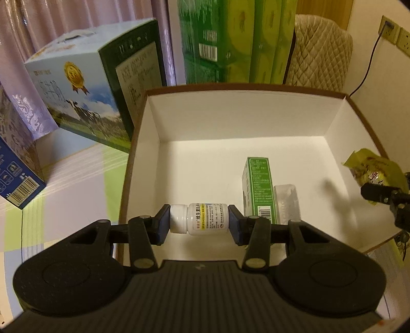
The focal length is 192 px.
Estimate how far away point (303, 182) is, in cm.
28.8
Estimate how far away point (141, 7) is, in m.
0.773
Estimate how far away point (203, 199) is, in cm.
28.0
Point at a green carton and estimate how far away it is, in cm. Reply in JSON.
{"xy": [258, 190], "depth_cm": 22.3}
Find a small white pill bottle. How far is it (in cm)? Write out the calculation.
Pixel: (202, 219)
Opposite edges: (199, 203), (199, 235)
Size in pixels = 235 − 203 = 32 px
Physical size ≈ 2.4 cm
Depth = focal length × physical size / size in pixels = 192 × 2.4 / 32 = 14.4 cm
